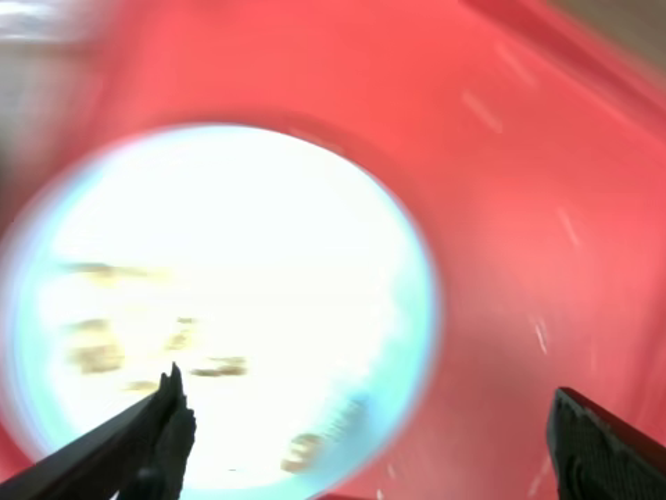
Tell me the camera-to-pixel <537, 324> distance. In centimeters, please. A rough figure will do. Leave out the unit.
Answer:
26
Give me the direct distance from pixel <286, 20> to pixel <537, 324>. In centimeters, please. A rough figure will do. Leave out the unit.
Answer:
22
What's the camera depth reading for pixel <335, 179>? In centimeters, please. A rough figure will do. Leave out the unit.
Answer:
22
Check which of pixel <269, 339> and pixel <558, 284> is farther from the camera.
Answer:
pixel <558, 284>
